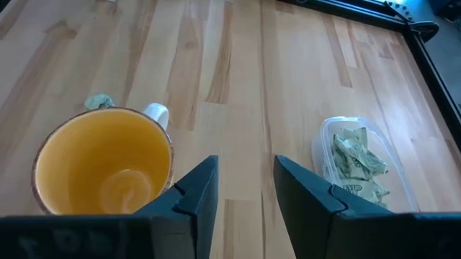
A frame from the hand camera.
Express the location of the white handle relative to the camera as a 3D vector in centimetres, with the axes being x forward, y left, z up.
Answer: (20.4, 6.3, 1.5)
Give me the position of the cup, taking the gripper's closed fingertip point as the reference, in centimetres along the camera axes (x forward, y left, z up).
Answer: (10.9, 12.8, -1.9)
